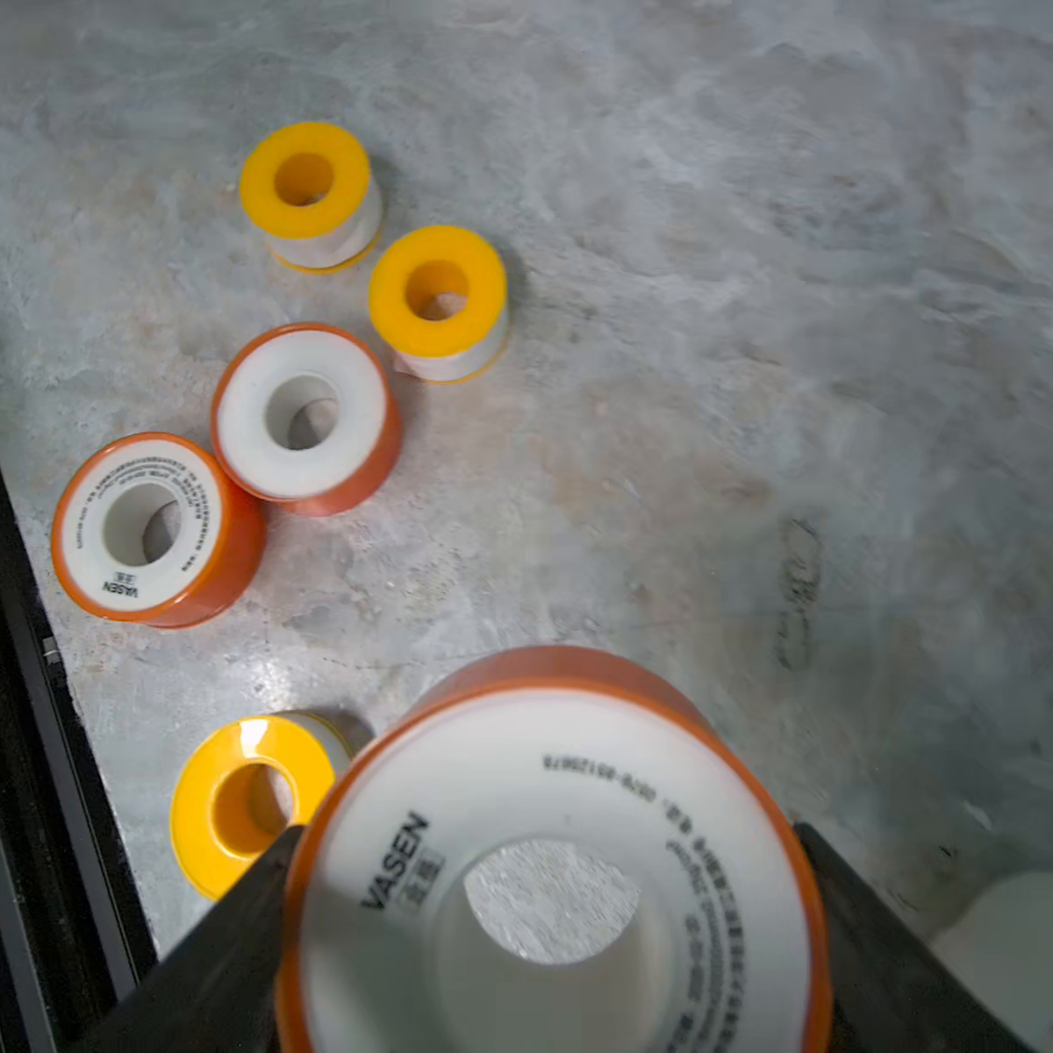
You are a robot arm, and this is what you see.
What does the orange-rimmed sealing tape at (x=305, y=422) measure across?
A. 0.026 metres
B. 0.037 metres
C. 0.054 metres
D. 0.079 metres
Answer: D. 0.079 metres
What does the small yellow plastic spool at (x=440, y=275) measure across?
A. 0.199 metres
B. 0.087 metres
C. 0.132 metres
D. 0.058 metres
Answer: D. 0.058 metres
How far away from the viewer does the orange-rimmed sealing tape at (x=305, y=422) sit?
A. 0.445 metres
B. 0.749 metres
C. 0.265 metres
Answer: C. 0.265 metres
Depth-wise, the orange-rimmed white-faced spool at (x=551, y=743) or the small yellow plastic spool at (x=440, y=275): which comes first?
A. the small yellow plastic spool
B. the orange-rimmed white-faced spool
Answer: B. the orange-rimmed white-faced spool
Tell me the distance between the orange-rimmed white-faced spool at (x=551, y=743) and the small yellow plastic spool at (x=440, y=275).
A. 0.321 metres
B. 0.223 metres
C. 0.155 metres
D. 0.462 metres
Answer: B. 0.223 metres
